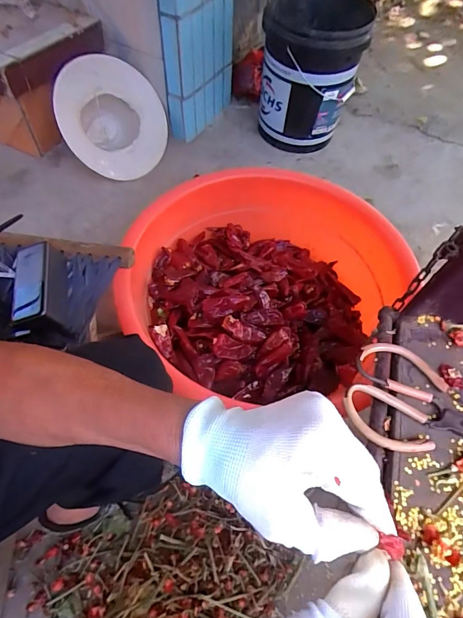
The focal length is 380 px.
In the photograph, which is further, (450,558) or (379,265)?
(379,265)

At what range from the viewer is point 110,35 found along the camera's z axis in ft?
3.712

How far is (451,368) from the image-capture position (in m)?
0.405

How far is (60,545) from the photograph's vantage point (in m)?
0.646

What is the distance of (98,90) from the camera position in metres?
1.072

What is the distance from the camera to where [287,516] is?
20.9cm

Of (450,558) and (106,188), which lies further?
(106,188)

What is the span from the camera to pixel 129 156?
3.791 ft

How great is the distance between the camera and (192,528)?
0.643 m

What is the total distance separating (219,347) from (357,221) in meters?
0.413

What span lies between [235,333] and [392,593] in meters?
0.514

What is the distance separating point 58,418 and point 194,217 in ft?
2.241

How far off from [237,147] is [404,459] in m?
1.129

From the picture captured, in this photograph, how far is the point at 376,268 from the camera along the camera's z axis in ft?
2.724

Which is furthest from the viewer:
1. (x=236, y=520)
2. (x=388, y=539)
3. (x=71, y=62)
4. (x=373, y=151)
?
(x=373, y=151)

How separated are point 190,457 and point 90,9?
1.371 meters

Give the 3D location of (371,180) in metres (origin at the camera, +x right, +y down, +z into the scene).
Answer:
(0.455, -0.417, 1.221)

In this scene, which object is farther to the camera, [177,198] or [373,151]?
[373,151]

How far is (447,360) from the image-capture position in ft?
1.376

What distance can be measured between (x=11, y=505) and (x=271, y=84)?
1188 millimetres

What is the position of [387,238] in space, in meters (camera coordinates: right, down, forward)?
(0.321, -0.146, 0.776)

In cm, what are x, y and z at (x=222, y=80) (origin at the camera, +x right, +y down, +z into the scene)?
(-2.9, -77.1, 127.0)

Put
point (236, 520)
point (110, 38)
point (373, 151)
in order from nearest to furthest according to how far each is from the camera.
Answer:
point (236, 520) < point (110, 38) < point (373, 151)
